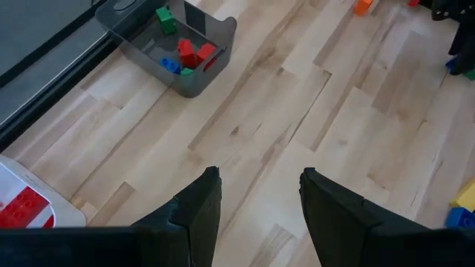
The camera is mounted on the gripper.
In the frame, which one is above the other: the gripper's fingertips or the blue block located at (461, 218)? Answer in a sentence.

In the frame, the gripper's fingertips are above the blue block located at (461, 218).

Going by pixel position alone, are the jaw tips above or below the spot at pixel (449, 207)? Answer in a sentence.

In the image, the jaw tips are above the spot at pixel (449, 207).

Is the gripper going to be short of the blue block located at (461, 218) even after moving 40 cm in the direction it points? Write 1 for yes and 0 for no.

0

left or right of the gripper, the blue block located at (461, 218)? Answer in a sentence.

With the gripper as reference, the blue block located at (461, 218) sits to the right.

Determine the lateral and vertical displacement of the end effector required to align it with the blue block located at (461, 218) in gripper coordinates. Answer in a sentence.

The gripper should go 31.0 cm to the right and 17.5 cm down.

